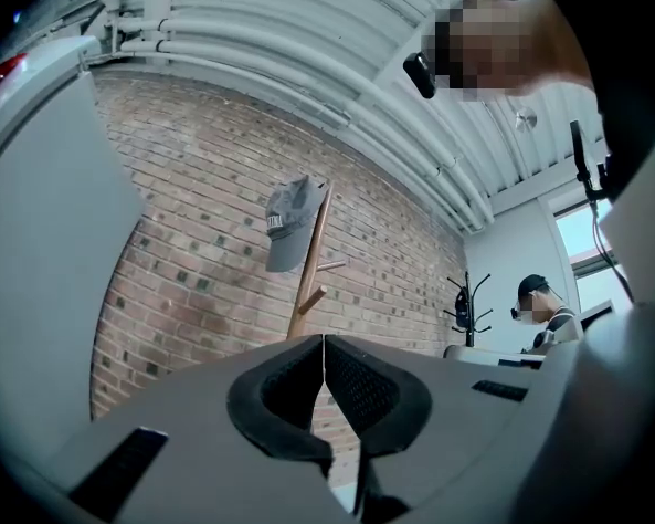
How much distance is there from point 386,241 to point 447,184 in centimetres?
86.2

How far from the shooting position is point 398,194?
1.247 metres

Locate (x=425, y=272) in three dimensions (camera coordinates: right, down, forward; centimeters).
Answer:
(74.5, 8.3, 116.7)

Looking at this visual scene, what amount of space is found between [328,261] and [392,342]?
580 mm

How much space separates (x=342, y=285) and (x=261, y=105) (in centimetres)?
124.7

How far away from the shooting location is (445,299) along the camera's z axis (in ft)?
4.115

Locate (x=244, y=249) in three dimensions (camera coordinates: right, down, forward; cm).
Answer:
(-31.5, -4.7, 59.2)

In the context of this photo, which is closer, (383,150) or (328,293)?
(328,293)

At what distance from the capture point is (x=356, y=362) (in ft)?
0.246

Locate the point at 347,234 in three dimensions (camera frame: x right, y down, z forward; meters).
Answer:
(0.104, -0.141, 0.859)

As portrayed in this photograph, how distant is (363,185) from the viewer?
1046mm

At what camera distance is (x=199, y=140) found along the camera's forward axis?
1.851ft

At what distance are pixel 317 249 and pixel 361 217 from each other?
63.0cm

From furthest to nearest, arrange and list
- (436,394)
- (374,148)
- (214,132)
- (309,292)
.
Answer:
1. (374,148)
2. (214,132)
3. (309,292)
4. (436,394)

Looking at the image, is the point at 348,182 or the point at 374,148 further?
the point at 374,148

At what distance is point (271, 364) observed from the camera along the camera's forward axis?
0.213 feet

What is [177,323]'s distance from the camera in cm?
42.3

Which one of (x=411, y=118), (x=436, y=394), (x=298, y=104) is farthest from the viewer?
(x=298, y=104)

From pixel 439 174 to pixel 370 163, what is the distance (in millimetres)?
575

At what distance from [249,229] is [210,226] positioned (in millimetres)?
151

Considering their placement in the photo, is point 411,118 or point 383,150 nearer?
point 411,118

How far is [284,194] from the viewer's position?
37.2 cm

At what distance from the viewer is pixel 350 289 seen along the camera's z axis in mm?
790
